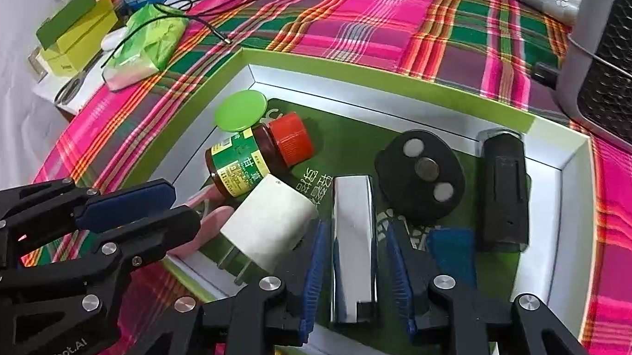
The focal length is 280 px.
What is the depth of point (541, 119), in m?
0.127
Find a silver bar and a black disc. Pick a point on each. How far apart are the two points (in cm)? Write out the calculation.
Silver bar: pixel (353, 217), depth ≈ 13.2 cm
Black disc: pixel (420, 176), depth ≈ 13.0 cm
Difference across the image ≈ 3.7 cm
Depth difference = 13.2 − 13.0 = 0.2 cm
Total distance = √(difference across the image² + depth difference²) = √(3.7² + 0.2²) = 3.7 cm
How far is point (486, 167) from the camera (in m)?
0.133
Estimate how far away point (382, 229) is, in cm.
13.8
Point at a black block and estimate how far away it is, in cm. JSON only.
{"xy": [503, 190], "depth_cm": 12.1}
